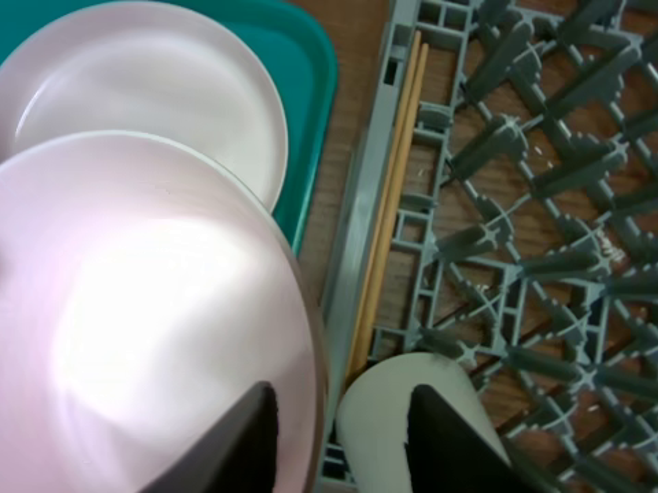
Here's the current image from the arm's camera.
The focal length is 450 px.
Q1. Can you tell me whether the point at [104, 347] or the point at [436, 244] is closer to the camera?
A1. the point at [104, 347]

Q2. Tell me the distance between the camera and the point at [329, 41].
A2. 282 millimeters

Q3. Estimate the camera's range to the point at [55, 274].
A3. 142 millimeters

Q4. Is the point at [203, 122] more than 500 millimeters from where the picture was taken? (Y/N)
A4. N

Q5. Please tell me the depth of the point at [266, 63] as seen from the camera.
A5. 296 millimeters

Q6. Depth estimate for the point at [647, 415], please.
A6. 252 millimeters

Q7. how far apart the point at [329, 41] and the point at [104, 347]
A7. 224 millimeters

